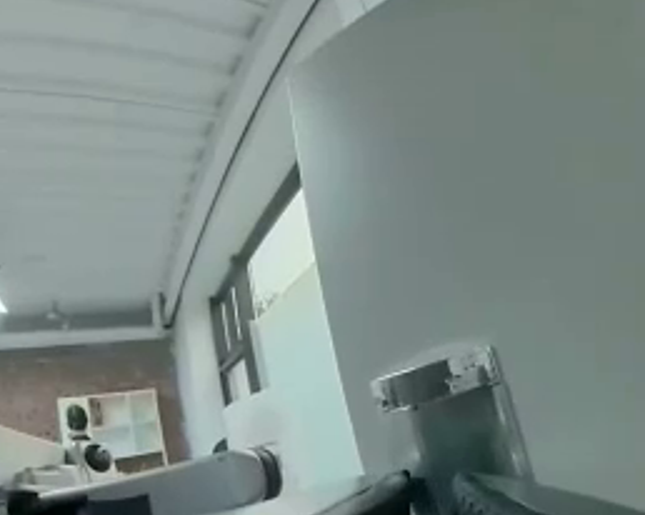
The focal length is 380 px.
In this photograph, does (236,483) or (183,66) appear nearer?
(236,483)

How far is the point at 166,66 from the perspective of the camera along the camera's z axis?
5.924 feet

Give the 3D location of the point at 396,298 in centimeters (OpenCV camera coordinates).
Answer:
(2.3, 1.3, 11.7)

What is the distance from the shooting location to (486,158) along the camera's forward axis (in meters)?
0.105

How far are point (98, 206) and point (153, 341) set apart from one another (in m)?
2.133

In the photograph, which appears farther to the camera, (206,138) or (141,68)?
(206,138)

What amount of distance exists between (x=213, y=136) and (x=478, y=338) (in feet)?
7.710

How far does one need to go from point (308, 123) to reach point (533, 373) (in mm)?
127

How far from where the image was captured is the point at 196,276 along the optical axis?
345.3 cm

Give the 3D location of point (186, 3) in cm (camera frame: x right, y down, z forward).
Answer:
(-63.2, -107.7, 152.7)

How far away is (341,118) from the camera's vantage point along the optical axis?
144 millimetres

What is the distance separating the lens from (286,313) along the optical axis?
2351mm

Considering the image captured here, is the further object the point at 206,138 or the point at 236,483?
the point at 206,138

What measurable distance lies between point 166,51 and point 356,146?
2.000 m

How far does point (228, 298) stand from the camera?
3.561 meters

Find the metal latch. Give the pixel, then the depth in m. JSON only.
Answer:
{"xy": [443, 391], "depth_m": 0.102}

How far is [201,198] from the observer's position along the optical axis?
2555mm

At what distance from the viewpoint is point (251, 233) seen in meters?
2.906
